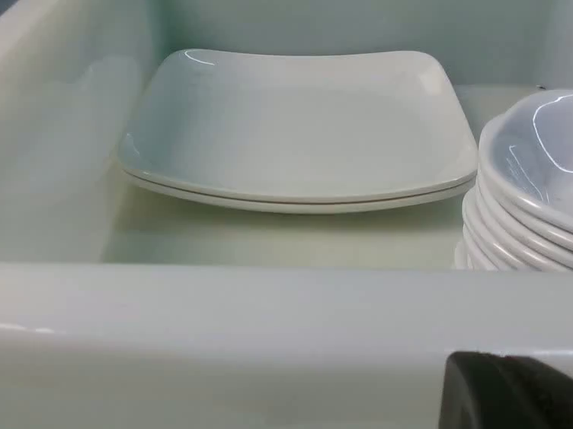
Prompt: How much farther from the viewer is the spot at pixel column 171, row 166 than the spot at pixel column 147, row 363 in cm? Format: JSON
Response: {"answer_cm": 32.1}

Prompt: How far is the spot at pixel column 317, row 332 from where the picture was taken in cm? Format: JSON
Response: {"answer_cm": 15.5}

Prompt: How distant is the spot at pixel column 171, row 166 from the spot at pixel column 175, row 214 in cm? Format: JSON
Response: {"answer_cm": 3.7}

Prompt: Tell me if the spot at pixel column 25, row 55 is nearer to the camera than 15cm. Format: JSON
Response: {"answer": false}

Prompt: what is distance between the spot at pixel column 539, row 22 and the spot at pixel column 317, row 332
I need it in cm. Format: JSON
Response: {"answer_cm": 54.1}

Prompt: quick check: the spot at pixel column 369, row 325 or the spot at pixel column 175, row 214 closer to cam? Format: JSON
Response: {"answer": "spot at pixel column 369, row 325"}

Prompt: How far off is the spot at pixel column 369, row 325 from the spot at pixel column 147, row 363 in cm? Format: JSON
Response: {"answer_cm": 5.1}

